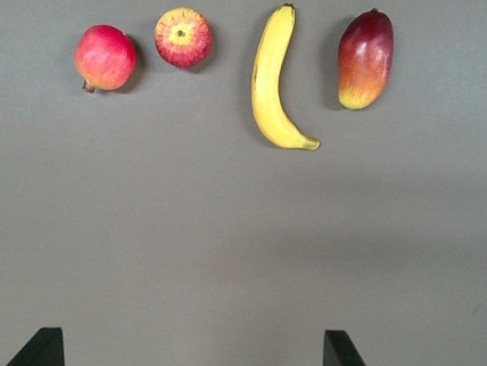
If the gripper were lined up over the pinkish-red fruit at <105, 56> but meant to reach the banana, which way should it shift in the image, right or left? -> Right
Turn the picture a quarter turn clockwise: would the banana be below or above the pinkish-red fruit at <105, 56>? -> Below
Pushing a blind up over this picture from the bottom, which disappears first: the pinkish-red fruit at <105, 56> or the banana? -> The banana
